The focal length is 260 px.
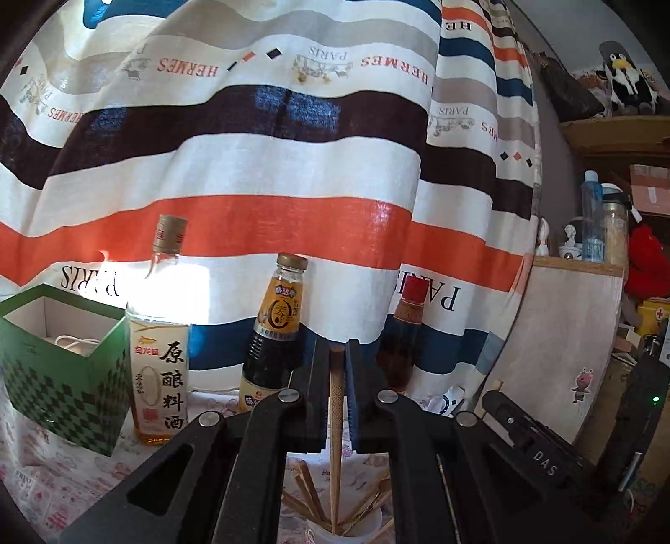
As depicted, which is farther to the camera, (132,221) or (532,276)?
(532,276)

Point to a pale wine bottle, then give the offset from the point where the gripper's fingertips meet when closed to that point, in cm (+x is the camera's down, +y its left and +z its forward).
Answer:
[161,356], offset (3.8, 16.2, 6.5)

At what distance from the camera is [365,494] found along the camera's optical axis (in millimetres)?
271

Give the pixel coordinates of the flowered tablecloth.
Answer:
(50, 473)

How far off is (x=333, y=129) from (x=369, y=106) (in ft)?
0.160

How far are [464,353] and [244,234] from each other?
1.274ft

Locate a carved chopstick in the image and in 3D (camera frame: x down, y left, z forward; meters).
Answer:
(335, 419), at (0.074, -0.001, 0.122)

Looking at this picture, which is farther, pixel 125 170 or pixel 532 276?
pixel 532 276

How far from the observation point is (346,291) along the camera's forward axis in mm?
247

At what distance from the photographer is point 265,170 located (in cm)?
24.8

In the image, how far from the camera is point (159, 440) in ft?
0.658

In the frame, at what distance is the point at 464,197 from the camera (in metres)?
0.315

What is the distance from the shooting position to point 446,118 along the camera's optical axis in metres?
0.325

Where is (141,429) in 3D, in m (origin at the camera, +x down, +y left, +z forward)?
(0.165, 0.211, 0.187)

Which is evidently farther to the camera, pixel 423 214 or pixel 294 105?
pixel 423 214

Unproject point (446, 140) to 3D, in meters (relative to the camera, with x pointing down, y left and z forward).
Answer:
(-0.214, -0.175, 0.328)

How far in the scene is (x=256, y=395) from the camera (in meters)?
0.260

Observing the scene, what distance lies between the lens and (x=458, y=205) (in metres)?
0.322

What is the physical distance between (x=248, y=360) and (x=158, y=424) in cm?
13.6

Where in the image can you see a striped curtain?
(251,168)

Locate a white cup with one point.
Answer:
(369,529)

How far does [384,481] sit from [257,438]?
0.289m

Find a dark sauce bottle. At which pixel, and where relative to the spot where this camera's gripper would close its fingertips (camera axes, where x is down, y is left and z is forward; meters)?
(274, 335), offset (0.024, 0.061, 0.130)
